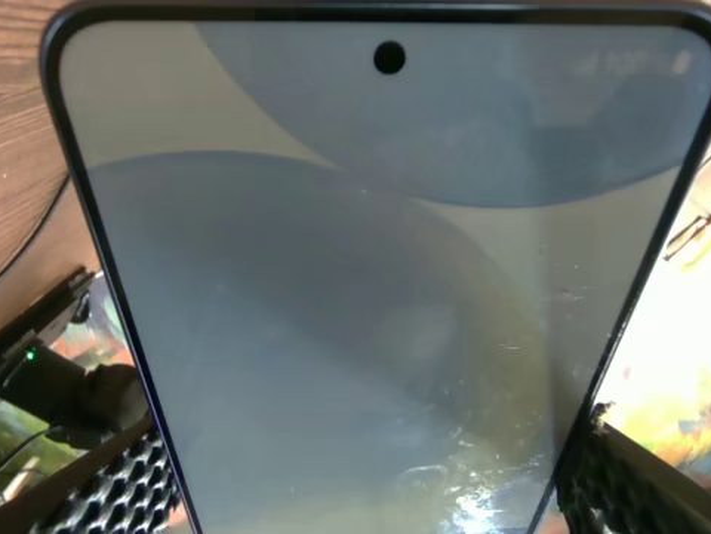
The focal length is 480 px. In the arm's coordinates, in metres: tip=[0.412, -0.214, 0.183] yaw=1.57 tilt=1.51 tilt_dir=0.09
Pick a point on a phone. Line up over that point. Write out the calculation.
Phone: pixel (384, 178)
Spot straight below the gripper: (346, 437)
Gap right in the image ≈ 0.048 m
Gap up in the image ≈ 0.020 m
Image right, in the arm's axes = (cos(yaw), sin(yaw)) = (cos(1.57), sin(1.57)) = (0.001, 1.000)
Image up, in the arm's axes = (-sin(yaw), cos(yaw)) = (-1.000, 0.001)
Move = gap right × image right + gap up × image up = 0.048 × (0.001, 1.000) + 0.020 × (-1.000, 0.001) = (-0.020, 0.048) m
Goal = tip + move = (0.412, -0.214) + (-0.020, 0.048) = (0.392, -0.166) m
Distance to move = √((-0.020)² + 0.048²) = 0.052 m
Already lined up (within 0.02 m)? 0.052 ≥ 0.02, so no
